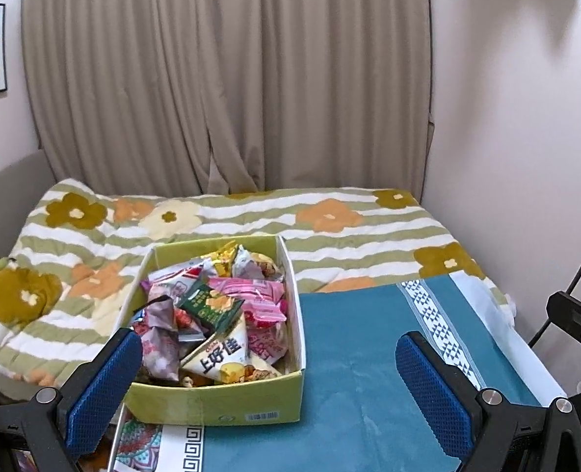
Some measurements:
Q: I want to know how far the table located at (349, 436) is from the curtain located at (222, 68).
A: The Euclidean distance from the table located at (349, 436) to the curtain located at (222, 68) measures 1.43 m.
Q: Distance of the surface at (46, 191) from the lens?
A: The distance between the lens and the surface at (46, 191) is 1.17 m.
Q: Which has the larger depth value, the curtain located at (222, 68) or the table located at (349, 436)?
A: When the curtain located at (222, 68) and the table located at (349, 436) are compared by camera distance, the farther is the curtain.
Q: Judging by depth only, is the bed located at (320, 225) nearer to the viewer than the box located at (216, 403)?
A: no
